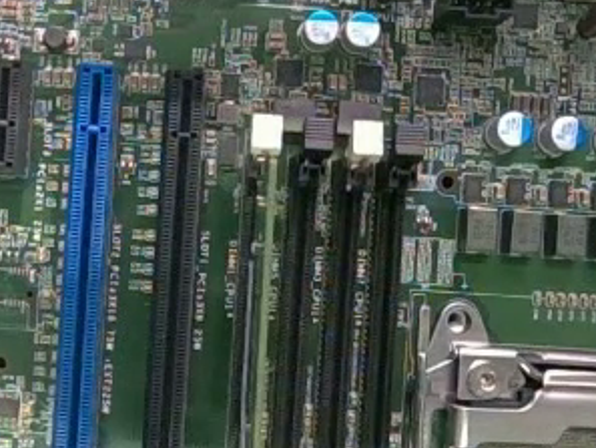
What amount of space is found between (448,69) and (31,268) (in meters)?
0.11

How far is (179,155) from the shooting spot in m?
0.18

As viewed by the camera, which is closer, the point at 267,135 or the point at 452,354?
the point at 267,135

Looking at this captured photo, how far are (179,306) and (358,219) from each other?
46 millimetres

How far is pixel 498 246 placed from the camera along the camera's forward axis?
0.19m

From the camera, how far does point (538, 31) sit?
19.5cm

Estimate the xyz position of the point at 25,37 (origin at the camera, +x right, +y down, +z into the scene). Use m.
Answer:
(-0.064, -0.044, 0.180)

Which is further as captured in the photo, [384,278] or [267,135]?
[384,278]

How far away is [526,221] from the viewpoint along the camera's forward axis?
18.7cm

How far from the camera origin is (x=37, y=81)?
0.18 metres

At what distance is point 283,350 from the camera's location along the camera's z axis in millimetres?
185

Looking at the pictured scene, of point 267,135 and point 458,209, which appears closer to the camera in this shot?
point 267,135

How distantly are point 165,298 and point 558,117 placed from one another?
0.10 meters

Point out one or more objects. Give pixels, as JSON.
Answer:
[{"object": "ram", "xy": [265, 336]}]

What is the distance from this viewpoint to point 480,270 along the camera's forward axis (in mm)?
192

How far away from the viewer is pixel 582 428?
7.49 inches

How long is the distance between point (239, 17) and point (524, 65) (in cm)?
6.9

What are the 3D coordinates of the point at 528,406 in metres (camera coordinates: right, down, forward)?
(0.052, 0.041, 0.185)
